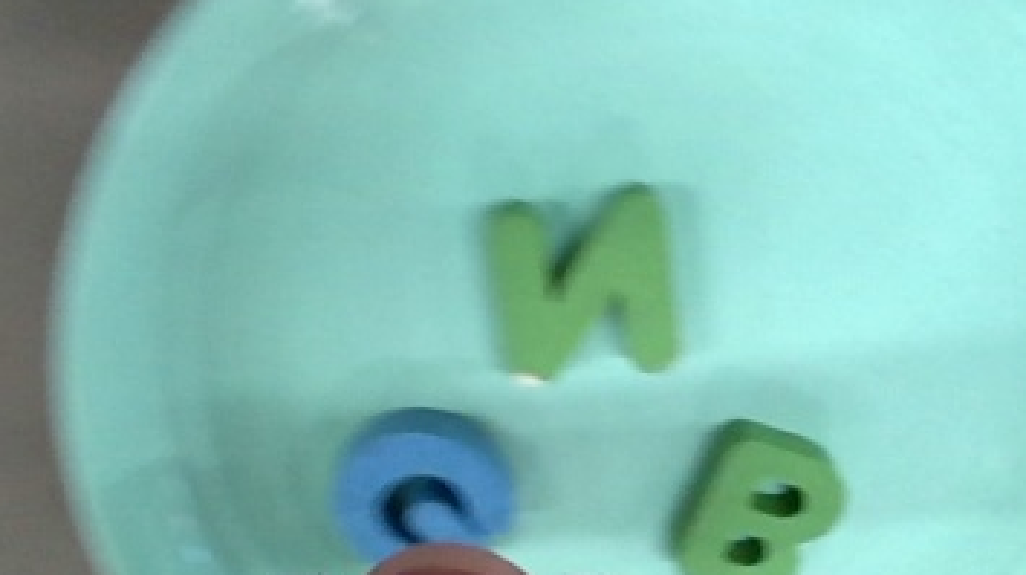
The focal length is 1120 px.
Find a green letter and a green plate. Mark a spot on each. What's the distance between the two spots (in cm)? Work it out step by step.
Green letter: pixel (614, 270), depth ≈ 18.5 cm
Green plate: pixel (966, 137), depth ≈ 18.1 cm
Difference in the image plane ≈ 6.1 cm
Depth difference = 18.5 - 18.1 = 0.4 cm
Straight-line distance = √(difference in the image plane² + depth difference²) = √(6.1² + 0.4²) = 6.1 cm
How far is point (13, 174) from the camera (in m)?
0.189
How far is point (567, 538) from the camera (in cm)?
20.8
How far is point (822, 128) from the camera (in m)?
0.182
